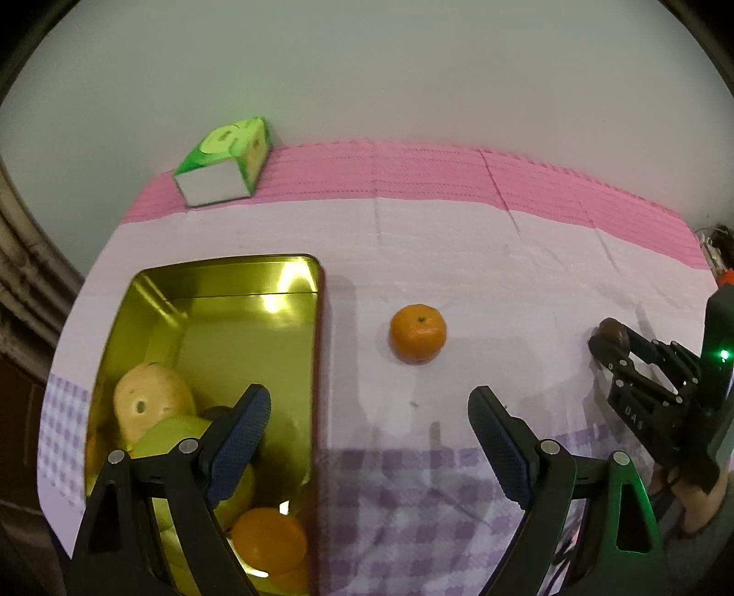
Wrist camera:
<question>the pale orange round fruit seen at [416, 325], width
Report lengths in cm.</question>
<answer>3.8 cm</answer>
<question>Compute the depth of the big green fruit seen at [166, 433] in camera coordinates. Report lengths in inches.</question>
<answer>3.9 in</answer>
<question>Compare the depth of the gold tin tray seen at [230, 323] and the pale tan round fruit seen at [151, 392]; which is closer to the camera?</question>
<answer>the pale tan round fruit</answer>
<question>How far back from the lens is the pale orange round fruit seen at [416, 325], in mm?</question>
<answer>179 mm</answer>
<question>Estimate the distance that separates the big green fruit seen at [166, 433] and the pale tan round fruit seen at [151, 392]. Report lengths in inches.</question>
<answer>2.2 in</answer>
